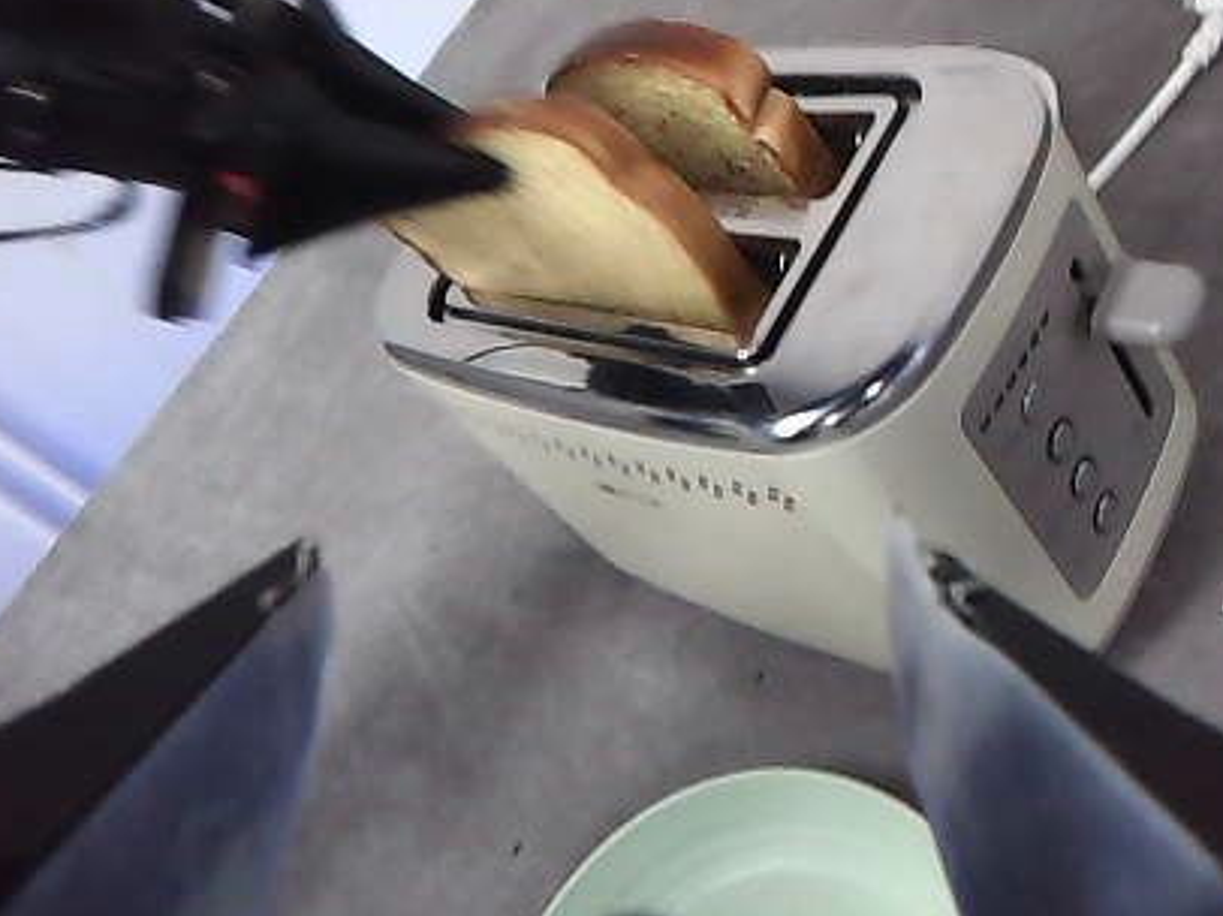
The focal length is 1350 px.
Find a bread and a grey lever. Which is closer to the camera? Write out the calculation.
Bread: pixel (694, 91), depth ≈ 44.4 cm
Grey lever: pixel (1149, 302), depth ≈ 39.9 cm
Comparison: 39.9 < 44.4
Closer to the camera: grey lever
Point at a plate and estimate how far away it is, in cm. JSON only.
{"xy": [802, 875], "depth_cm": 47.6}
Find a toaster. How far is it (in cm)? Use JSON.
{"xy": [956, 363], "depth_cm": 37.3}
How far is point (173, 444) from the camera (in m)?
0.92
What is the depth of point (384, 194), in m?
0.41
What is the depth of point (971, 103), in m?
0.41
